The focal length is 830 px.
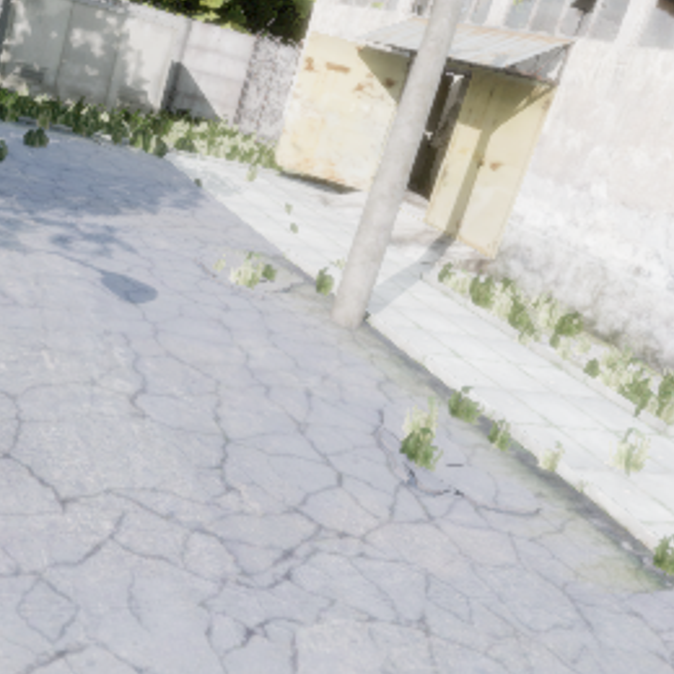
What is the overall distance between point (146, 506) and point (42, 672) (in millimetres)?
1892

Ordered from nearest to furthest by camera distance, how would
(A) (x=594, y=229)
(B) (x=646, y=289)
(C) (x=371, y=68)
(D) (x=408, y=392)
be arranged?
1. (D) (x=408, y=392)
2. (B) (x=646, y=289)
3. (A) (x=594, y=229)
4. (C) (x=371, y=68)

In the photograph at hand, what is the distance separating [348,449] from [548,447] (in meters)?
3.03

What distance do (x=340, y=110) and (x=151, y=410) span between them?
16.8m

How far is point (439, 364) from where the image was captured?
12155 millimetres

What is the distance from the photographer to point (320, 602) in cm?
611

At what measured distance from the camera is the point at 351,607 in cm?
619

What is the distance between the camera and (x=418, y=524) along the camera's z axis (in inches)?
301

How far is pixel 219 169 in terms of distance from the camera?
2238 cm

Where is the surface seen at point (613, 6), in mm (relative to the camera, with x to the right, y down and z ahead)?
(10448, -12910, 32758)

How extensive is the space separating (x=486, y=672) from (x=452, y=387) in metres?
5.46

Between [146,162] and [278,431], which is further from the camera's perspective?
[146,162]

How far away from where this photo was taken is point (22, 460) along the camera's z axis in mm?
6385

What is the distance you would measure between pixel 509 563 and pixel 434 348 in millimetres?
5511

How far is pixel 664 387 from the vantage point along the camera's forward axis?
46.1 feet

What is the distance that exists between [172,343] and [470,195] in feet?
39.6

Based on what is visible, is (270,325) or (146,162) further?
(146,162)

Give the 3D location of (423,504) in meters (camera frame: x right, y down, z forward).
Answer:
(0.73, 1.49, 8.04)

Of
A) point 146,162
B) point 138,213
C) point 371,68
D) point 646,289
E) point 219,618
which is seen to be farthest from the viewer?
point 371,68

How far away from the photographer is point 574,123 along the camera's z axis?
17617 mm

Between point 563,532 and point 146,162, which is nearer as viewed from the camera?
point 563,532

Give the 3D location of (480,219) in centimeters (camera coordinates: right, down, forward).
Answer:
(320, -283, 1969)

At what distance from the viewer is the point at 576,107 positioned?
17.6m
